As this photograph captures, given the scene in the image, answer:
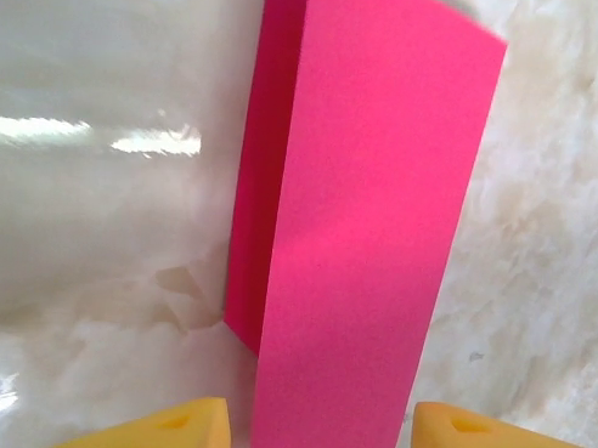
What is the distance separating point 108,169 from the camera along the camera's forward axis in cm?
11.2

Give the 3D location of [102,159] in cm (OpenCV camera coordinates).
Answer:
(-4.4, -1.5, 11.1)

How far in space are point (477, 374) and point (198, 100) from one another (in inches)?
8.25

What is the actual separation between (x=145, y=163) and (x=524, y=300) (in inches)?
8.94

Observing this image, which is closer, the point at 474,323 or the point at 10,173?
the point at 10,173

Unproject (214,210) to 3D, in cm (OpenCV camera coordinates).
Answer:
(-2.3, -0.4, 13.1)

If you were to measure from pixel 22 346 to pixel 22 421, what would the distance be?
0.020 m

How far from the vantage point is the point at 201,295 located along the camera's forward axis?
135 millimetres

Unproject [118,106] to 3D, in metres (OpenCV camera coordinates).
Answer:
(-0.040, -0.026, 0.110)

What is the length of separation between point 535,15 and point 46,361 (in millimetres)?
218

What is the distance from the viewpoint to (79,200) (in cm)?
11.0

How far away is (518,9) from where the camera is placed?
0.192 meters

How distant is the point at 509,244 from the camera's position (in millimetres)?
236

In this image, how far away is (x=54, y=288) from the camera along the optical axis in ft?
0.364

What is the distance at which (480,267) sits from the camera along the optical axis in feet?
0.736

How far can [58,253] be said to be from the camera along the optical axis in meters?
0.110

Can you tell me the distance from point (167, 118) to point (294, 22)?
0.040 metres

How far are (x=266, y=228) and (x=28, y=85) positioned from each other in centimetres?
6.2

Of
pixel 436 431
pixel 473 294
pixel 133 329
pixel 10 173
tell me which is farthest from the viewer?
pixel 473 294

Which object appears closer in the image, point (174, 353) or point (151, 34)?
point (151, 34)

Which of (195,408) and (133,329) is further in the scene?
(133,329)

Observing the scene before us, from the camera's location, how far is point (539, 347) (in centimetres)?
29.4

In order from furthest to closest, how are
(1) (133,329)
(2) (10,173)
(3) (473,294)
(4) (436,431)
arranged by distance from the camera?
(3) (473,294), (1) (133,329), (2) (10,173), (4) (436,431)
